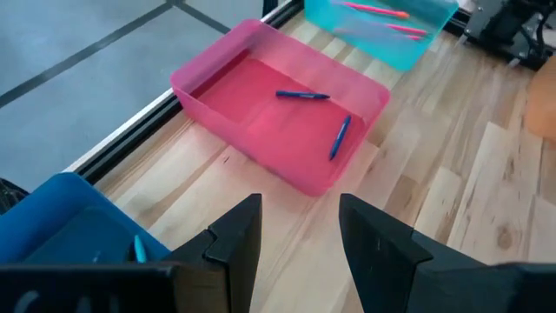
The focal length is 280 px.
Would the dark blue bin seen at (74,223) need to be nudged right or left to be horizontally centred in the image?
Right.

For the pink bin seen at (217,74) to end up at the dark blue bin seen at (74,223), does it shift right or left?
Left.

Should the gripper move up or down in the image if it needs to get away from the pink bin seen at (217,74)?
Down.

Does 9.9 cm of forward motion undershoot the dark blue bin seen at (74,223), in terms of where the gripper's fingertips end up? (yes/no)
Yes.

